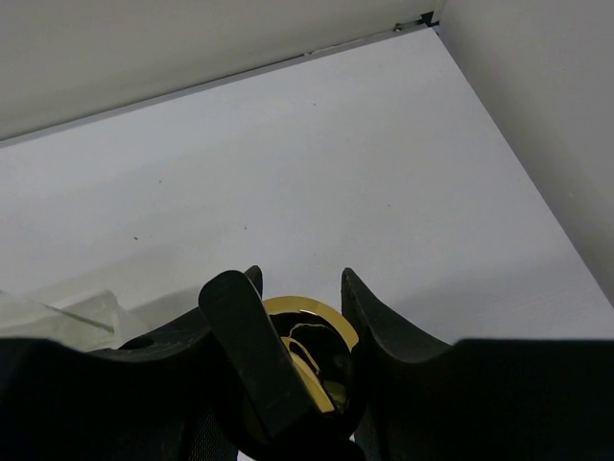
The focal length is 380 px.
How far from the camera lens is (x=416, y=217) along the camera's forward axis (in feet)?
1.25

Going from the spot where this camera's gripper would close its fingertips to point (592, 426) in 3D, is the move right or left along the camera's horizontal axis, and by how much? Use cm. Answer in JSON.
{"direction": "right", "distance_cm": 2.8}

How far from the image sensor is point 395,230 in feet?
1.23

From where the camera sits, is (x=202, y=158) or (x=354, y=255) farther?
(x=202, y=158)

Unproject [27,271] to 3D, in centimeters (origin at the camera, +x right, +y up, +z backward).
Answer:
(-27.9, -4.2, -36.0)

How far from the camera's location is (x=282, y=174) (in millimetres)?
398

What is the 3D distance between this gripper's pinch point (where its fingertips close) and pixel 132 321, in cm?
22.6

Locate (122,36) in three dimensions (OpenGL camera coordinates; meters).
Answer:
(-0.193, 0.191, -0.372)

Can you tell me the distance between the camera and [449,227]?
1.231ft

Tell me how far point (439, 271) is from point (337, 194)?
126 mm

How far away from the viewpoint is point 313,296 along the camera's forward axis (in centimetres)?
35.1

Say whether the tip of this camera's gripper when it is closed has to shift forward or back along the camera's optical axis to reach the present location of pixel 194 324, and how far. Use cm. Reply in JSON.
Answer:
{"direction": "back", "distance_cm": 5.9}

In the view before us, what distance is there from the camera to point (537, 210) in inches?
15.02

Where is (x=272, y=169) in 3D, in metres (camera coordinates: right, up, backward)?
(-0.045, 0.062, -0.401)

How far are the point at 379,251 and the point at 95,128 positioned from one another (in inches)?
13.49

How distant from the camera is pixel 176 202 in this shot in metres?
0.39

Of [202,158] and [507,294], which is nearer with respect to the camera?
[507,294]

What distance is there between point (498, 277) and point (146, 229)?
347mm

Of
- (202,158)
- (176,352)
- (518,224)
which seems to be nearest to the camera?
(176,352)

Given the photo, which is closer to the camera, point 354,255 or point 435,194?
point 354,255

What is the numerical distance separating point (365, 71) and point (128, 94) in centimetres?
28.2

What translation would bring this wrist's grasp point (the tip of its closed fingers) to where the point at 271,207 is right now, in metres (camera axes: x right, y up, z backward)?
(-0.038, 0.039, -0.235)

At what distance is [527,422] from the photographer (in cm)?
3.0

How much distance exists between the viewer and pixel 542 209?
0.38 m

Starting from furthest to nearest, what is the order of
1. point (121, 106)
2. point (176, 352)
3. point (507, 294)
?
point (121, 106)
point (507, 294)
point (176, 352)

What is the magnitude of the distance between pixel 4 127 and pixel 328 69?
375 mm

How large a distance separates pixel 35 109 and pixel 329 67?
0.34 meters
